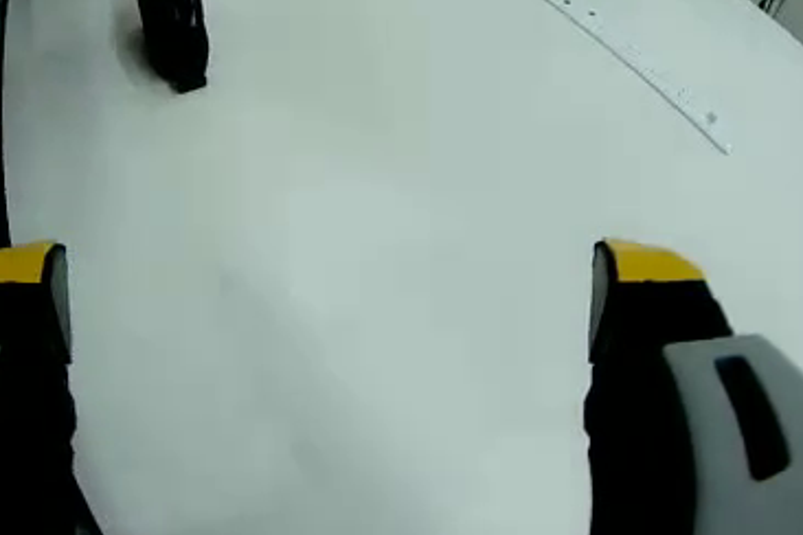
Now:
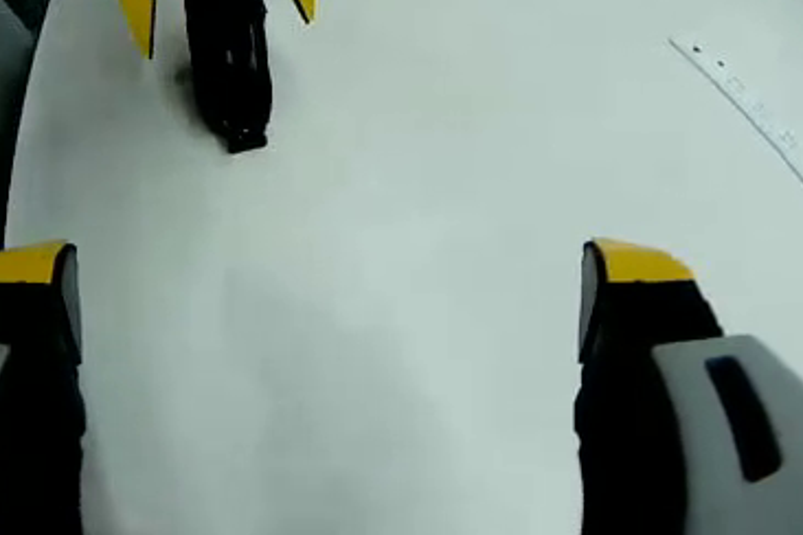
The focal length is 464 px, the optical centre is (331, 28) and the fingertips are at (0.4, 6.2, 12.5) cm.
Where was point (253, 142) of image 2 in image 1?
[197, 83]
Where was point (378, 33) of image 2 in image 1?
[298, 8]
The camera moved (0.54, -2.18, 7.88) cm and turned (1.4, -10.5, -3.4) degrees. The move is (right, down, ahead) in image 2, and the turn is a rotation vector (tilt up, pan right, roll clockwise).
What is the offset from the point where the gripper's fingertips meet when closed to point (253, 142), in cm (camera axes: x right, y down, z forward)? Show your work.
Match in image 1: (197, 83)
Lens distortion: small
Without the rotation = (197, 83) rotated by (-1.4, 10.5, 3.4) degrees = (282, 87)
Shift in y = 87 - 142 = -55 px
Pixels from centre = 87 - 28 = 59 px
Depth = (focal length * move down - pixels from centre * move ahead) / shift = (464 * (-2.18) - 59 * 7.88) / (-55) = (-1011.52 - 464.92) / (-55) = -1476.44 / (-55) = 26.8 cm
Right of the camera ~ -4.7 cm
Down from the camera ~ 6.8 cm
Offset = (right, down, depth) - fingertips = (-4.7, 6.8, 26.8) - (0.4, 6.2, 12.5) = (-5.1, 0.6, 14.3) cm
If I closed now, would that point be between the fingertips? no
